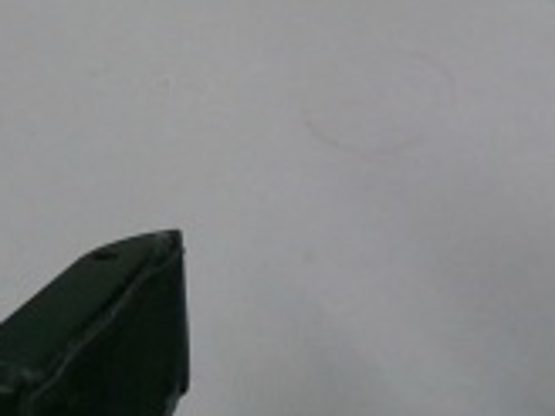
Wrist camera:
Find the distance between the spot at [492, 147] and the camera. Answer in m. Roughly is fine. 0.17 metres.
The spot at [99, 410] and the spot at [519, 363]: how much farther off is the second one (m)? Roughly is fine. 0.06 metres.
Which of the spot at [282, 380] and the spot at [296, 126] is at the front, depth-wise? The spot at [282, 380].
